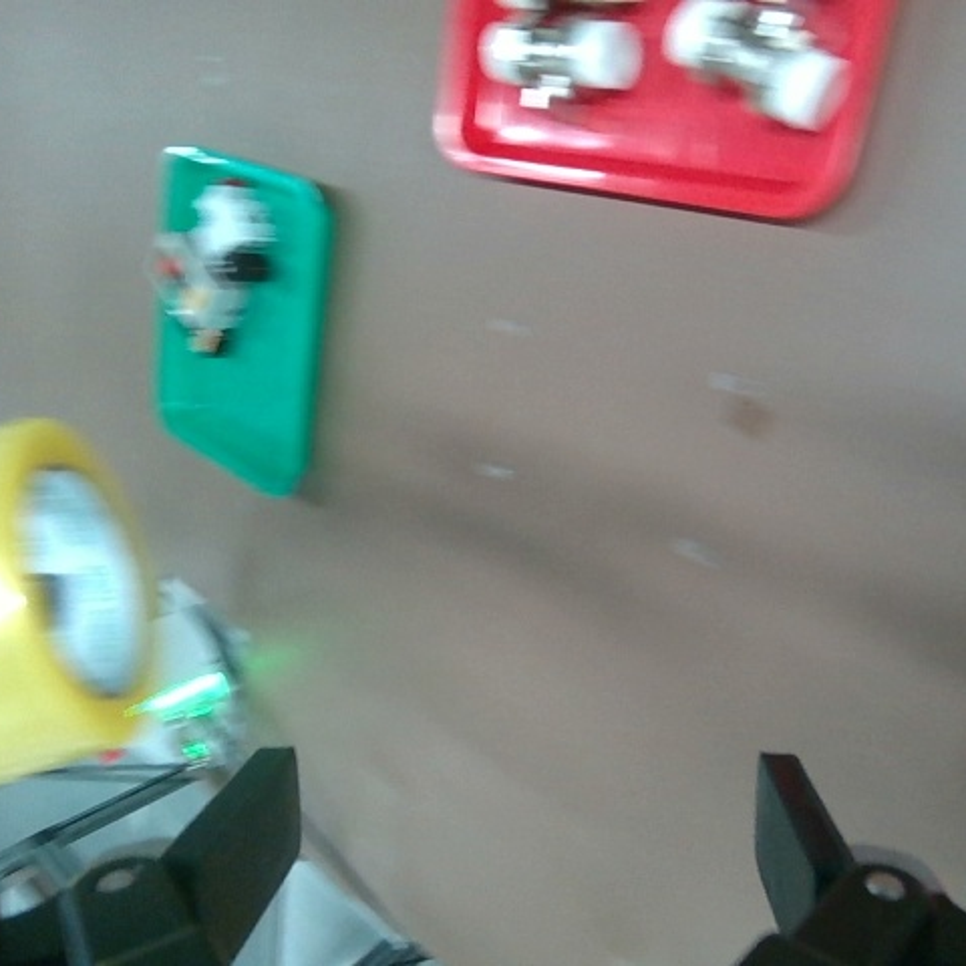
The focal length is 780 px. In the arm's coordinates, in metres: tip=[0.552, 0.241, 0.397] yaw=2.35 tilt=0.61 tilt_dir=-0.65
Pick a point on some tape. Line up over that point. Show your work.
Tape: pixel (47, 612)
Going straight down, the gripper lands at: (928, 472)
Offset right in the picture ≈ -0.148 m
Offset up in the picture ≈ 0.015 m (measured in the arm's xy plane; from this camera angle, the point appears below the landing spot)
Picture right, in the arm's axes = (cos(yaw), sin(yaw)) = (cos(2.35), sin(2.35)) = (-0.703, 0.711)
Picture up, in the arm's axes = (-sin(yaw), cos(yaw)) = (-0.711, -0.703)
Move = offset right · picture right + offset up · picture up = -0.148 · (-0.703, 0.711) + 0.015 · (-0.711, -0.703) = (0.093, -0.116) m
Goal = tip + move = (0.552, 0.241) + (0.093, -0.116) = (0.645, 0.125) m
Length of the move = √(0.093² + (-0.116)²) = 0.149 m
Lined up before the move (within 0.02 m)? 0.149 ≥ 0.02, so no
